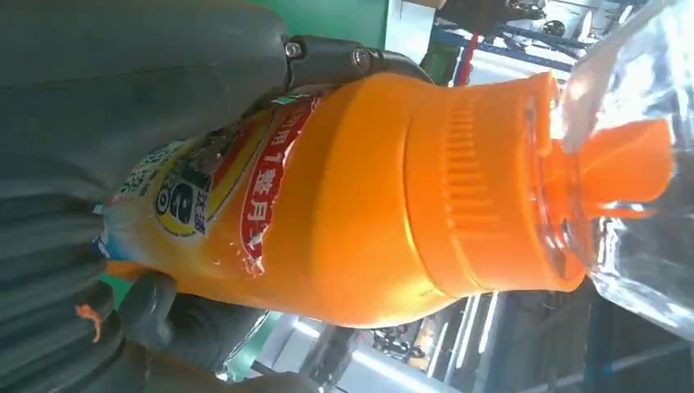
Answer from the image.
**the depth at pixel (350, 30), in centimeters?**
I'd say 71.4 cm.

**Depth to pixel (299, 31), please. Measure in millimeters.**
About 540 mm.

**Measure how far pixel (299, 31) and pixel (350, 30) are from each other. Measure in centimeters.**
It's about 20.9 cm.

